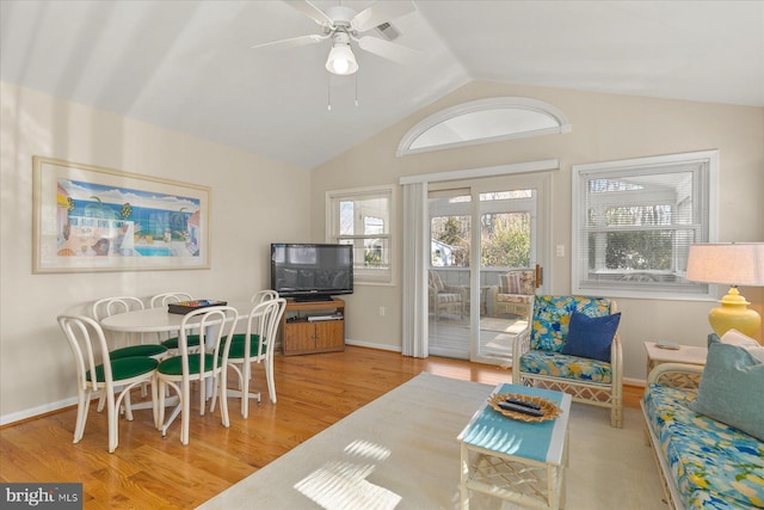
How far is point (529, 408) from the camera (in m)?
1.865
